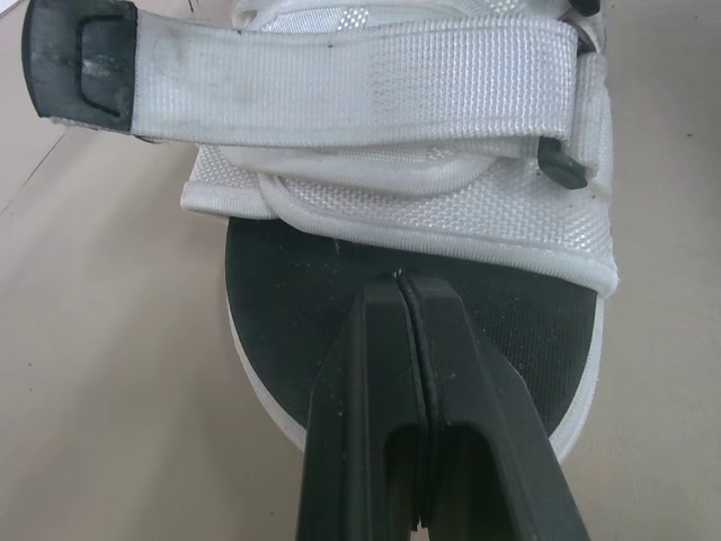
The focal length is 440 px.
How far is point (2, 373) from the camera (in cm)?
13.6
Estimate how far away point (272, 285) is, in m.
0.112
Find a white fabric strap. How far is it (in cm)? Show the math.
Pixel: (479, 78)
Edge pixels: (137, 79), (574, 83)
Apparent size = √((574 − 137)² + (83 − 79)²) = 437 px
Real size ≈ 8.8 cm
Depth = focal length × real size ÷ apparent size = 440 × 8.8 ÷ 437 = 8.9 cm
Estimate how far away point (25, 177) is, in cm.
21.3
